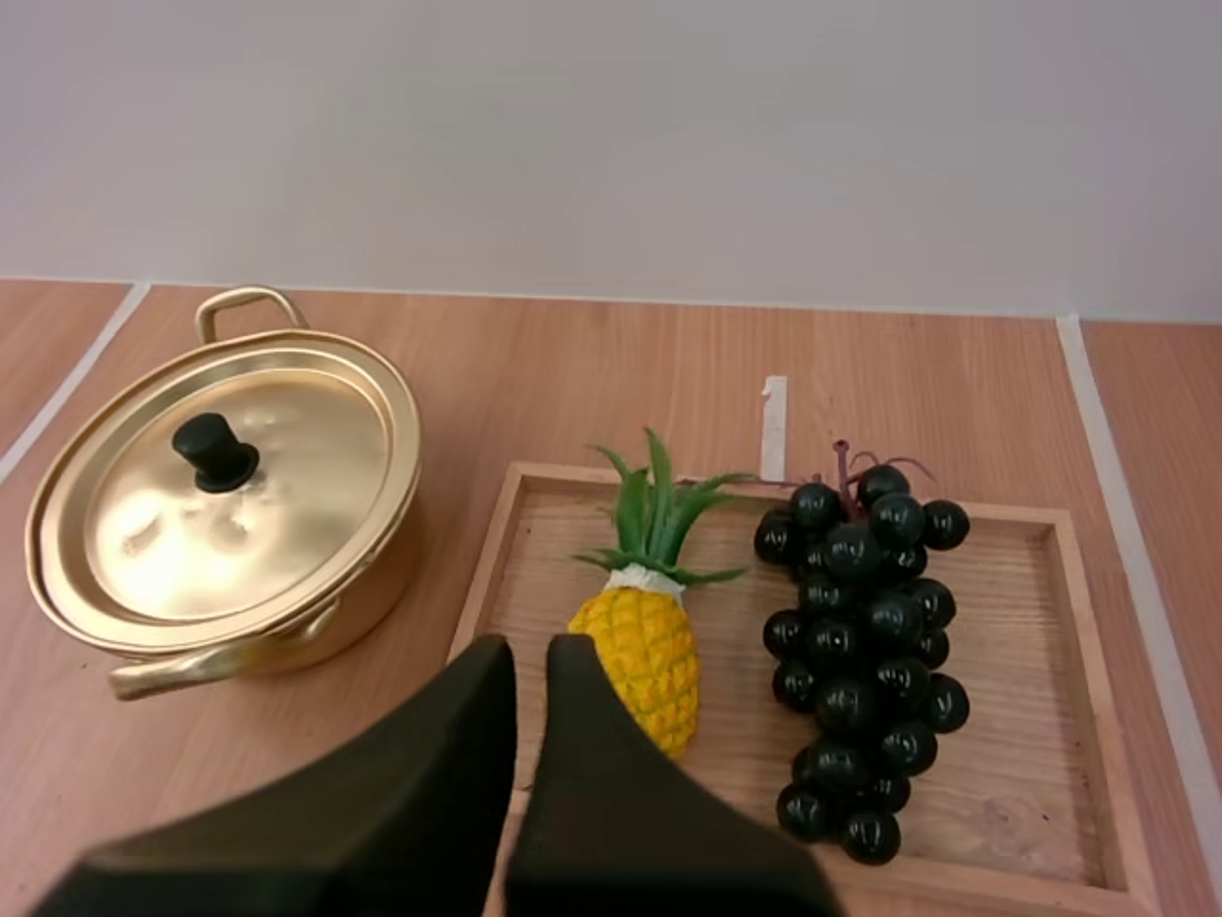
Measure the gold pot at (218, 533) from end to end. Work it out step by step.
Real size ≈ 16.2 cm
Edges: (108, 650), (389, 361)
Size in the image = sqrt((389 - 108)^2 + (650 - 361)^2) = 403 px
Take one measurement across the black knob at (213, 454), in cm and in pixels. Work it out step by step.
Real size ≈ 3.2 cm
Edges: (183, 424), (241, 482)
Size in the image = sqrt((241 - 183)^2 + (482 - 424)^2) = 82 px
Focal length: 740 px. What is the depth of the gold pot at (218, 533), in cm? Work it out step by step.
Distance from the camera = focal length * real size / size in the image = 740 * 16.2 / 403 = 29.7 cm
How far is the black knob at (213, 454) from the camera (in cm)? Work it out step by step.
Distance from the camera = focal length * real size / size in the image = 740 * 3.2 / 82 = 28.9 cm
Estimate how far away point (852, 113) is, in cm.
34.6
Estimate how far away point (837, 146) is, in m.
0.360
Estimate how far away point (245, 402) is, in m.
0.347
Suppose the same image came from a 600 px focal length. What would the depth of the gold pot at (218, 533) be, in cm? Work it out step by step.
Distance from the camera = focal length * real size / size in the image = 600 * 16.2 / 403 = 24.1 cm
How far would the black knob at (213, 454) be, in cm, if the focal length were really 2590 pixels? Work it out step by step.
Distance from the camera = focal length * real size / size in the image = 2590 * 3.2 / 82 = 101.1 cm
